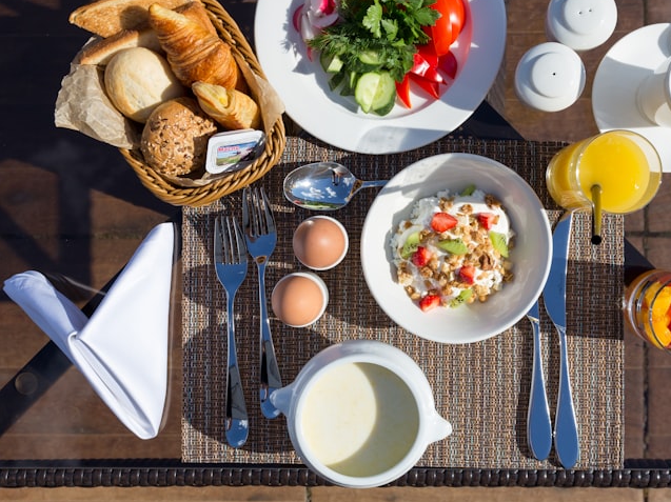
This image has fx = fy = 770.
In this picture, how far from the camera is the wicker bread basket located at (234, 177) (centimetres)?
Answer: 67.9 centimetres
I need the actual distance from the folded napkin located at (115, 332) to the white salad plate located at (314, 79), not the on-screen one. [centimetres]
Answer: 30.0 centimetres
How far is the silver fork located at (260, 254) from where the picture was taken (centimetres)?
Answer: 75.7 centimetres
Compute the depth of the white salad plate located at (314, 79) in camera coordinates. [centimetres]
Answer: 74.4 centimetres
Looking at this photo, what's the depth of the silver butter knife located at (560, 324) (centimetres)?
Answer: 75.5 centimetres
What's the z-distance of the woven placemat located at (353, 314) from the camera (centimetres)?
Answer: 75.9 centimetres
